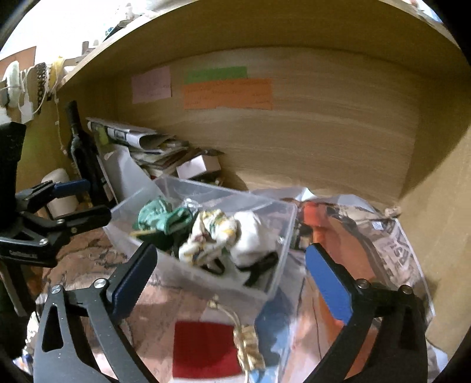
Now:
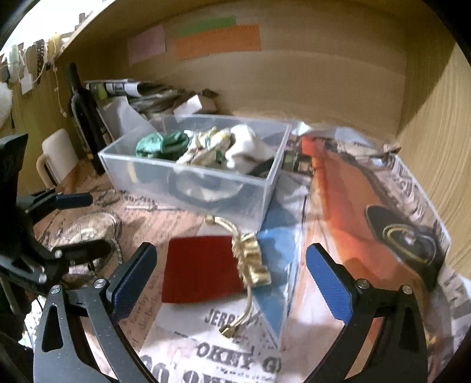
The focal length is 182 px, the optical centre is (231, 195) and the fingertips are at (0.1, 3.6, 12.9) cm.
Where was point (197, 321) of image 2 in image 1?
out of view
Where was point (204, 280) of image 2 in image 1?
[209, 363]
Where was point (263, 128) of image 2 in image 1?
[268, 206]
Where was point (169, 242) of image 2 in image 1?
[175, 324]
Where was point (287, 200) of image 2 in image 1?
[286, 283]
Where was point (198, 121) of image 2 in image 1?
[202, 189]
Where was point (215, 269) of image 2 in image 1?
[218, 355]
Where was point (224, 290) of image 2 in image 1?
[226, 372]
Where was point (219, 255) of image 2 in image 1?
[221, 342]
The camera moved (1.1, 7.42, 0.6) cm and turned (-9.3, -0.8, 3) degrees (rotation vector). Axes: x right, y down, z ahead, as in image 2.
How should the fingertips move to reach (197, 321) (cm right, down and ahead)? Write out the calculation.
Match in image 1: out of view, so can't triangulate
Depth by eye ≈ 12.2 cm
Right of the camera ≈ -2.8 cm
Down from the camera ≈ 10.4 cm
From the fingertips = (right, down, depth) - fingertips = (-2.8, 10.4, 12.2) - (0.1, 3.6, 12.9) = (-2.9, 6.8, -0.7) cm
Between the fingers? no
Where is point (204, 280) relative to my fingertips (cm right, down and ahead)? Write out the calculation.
Match in image 1: (209, 363)
Lens distortion: too large to triangulate
Depth by eye ≈ 14.5 cm
Right of the camera ≈ -2.3 cm
Down from the camera ≈ 7.4 cm
From the fingertips = (right, down, depth) - fingertips = (-2.3, 7.4, 14.5) - (0.1, 3.6, 12.9) = (-2.4, 3.8, 1.6) cm
Between the fingers? no
